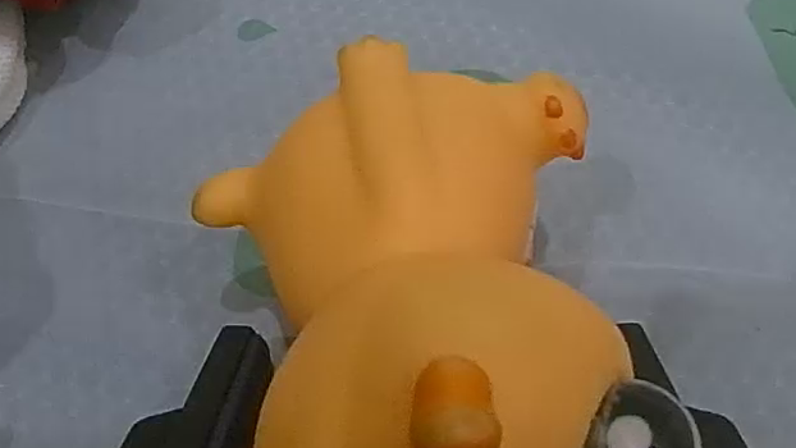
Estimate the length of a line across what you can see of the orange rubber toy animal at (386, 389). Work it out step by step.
Actual span ≈ 4.3 cm
Endpoints: (256, 434), (605, 316)
Apparent span = sqrt((605 - 256)^2 + (434 - 316)^2) = 368 px
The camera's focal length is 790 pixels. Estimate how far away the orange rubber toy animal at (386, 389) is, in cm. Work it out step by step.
Distance from the camera = focal length * actual span / apparent span = 790 * 4.3 / 368 = 9.2 cm
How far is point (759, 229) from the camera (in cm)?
14.2
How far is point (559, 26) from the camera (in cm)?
17.6
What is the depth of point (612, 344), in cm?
8.8
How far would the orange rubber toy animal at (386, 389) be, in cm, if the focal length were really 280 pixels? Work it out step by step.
Distance from the camera = focal length * actual span / apparent span = 280 * 4.3 / 368 = 3.3 cm
